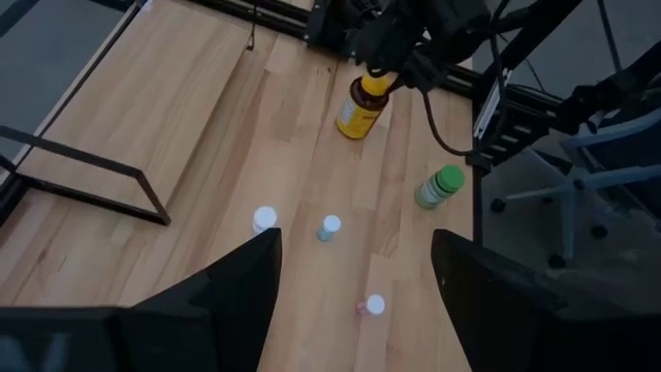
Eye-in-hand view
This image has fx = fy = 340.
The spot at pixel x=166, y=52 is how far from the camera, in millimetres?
around 583 millimetres
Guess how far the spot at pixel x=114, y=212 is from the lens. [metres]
around 0.494 metres
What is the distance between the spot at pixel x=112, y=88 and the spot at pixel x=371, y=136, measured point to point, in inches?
around 18.0 inches
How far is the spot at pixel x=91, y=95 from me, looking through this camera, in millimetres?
around 514 millimetres
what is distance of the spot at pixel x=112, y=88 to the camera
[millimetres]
around 527 millimetres
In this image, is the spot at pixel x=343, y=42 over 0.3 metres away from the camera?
yep
